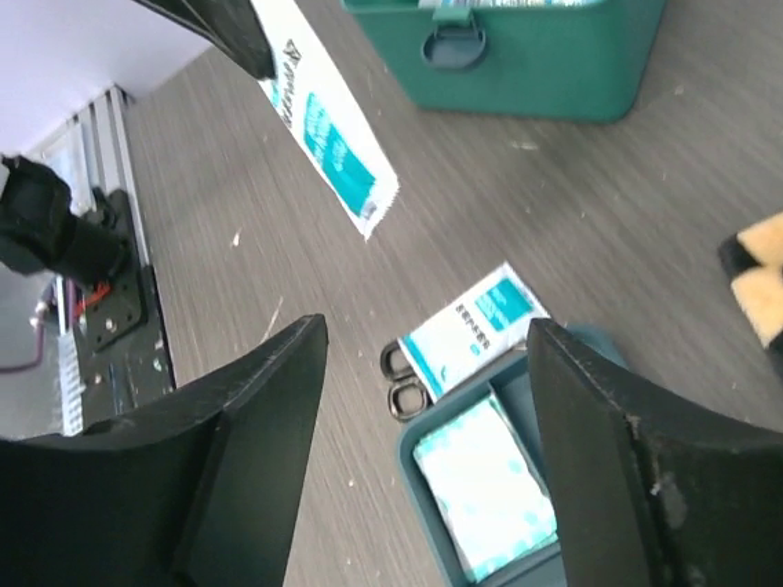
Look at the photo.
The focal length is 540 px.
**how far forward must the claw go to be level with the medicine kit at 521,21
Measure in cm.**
26.1

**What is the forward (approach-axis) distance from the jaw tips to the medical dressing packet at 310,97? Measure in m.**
0.056

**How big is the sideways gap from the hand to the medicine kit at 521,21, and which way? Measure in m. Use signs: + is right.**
+0.059

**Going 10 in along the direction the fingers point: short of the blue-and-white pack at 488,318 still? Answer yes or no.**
No.

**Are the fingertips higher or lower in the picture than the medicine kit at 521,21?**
Lower.

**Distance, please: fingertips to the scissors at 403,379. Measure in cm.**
25.8

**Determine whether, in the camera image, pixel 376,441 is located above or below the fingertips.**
Below.

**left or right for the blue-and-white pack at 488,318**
right

